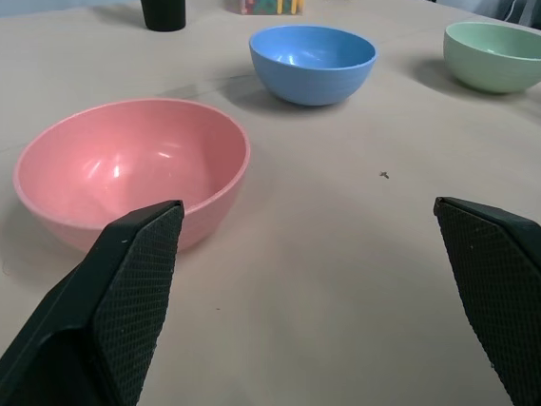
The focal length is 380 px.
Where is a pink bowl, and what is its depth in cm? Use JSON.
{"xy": [130, 169], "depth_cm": 28.0}
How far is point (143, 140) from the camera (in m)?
0.286
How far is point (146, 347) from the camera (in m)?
0.075
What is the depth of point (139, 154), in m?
0.286
